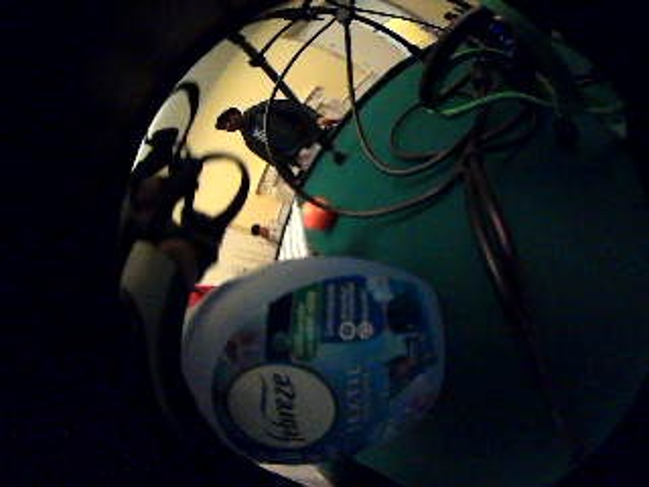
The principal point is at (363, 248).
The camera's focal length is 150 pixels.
In this picture, how far from the camera is point 317,216?

237 millimetres.

